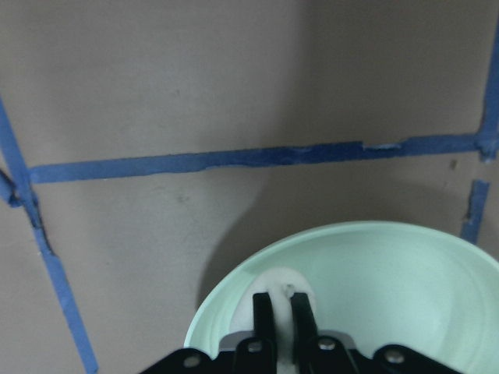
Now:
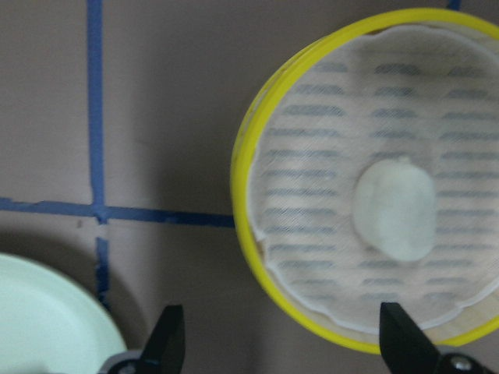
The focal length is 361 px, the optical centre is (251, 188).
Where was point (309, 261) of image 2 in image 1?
out of view
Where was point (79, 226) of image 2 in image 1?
[452, 168]
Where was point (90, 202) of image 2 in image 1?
[475, 128]
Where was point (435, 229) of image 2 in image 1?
out of view
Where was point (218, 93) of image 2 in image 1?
out of view
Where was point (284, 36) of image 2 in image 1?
out of view
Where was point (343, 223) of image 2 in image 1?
out of view
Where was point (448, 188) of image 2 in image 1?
out of view
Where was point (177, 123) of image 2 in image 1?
out of view
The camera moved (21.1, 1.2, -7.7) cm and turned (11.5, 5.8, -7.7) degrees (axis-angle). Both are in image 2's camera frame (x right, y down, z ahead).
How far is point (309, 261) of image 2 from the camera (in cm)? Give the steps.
Same point in image 1: out of view, so can't triangulate
Depth ≈ 25.9 cm
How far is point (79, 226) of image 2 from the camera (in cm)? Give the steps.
Same point in image 1: (452, 168)
Lens distortion: small
Corrected for the turn = (452, 168) rotated by (-11.5, -5.8, 7.7) degrees = (405, 264)
Parallax in x = 405 - 79 = 326 px
Pixels from centre = 405 - 251 = 154 px
Depth = (focal length · move right - pixels from centre · move ahead) / parallax = (361 · 21.1 - 154 · (-7.7)) / 326 = (7617.1 - (-1185.8)) / 326 = 8802.9 / 326 = 27.0 cm
